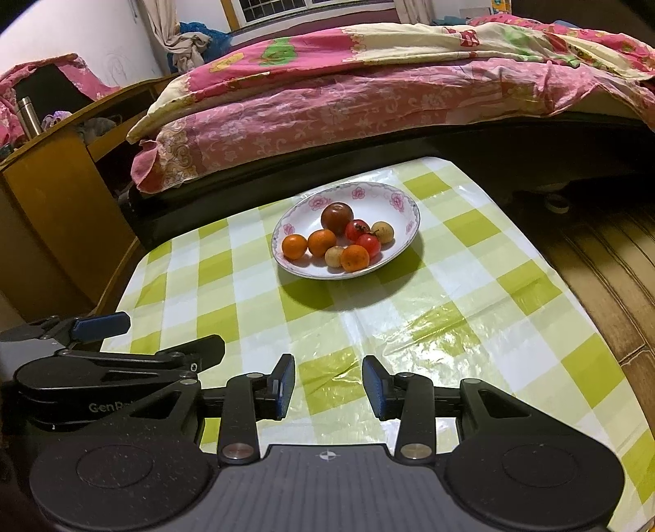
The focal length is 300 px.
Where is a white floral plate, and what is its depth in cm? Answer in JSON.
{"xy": [373, 202], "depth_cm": 40.2}
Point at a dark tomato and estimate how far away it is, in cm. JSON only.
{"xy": [335, 217], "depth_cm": 36.2}
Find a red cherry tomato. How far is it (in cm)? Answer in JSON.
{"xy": [355, 228], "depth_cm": 34.4}
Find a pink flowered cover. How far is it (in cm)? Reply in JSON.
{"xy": [367, 102], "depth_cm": 40.7}
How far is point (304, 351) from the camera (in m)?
0.295
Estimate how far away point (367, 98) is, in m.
0.403
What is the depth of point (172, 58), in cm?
180.1
